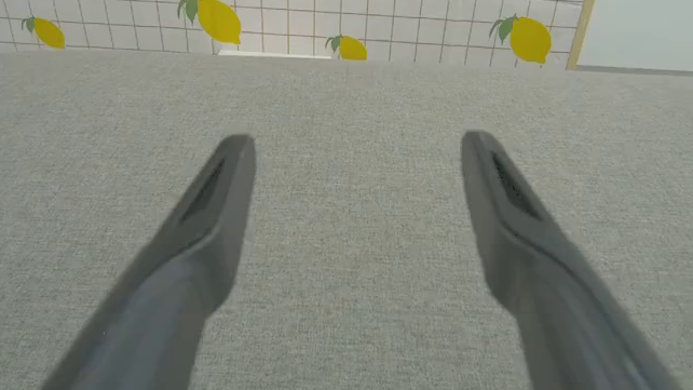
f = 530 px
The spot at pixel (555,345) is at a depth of 8.5 cm.
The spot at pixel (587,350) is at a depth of 8.0 cm.
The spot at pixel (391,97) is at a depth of 43.4 cm.
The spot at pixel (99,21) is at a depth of 98.9 cm.
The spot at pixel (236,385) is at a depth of 23.9 cm.
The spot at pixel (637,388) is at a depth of 7.3 cm.
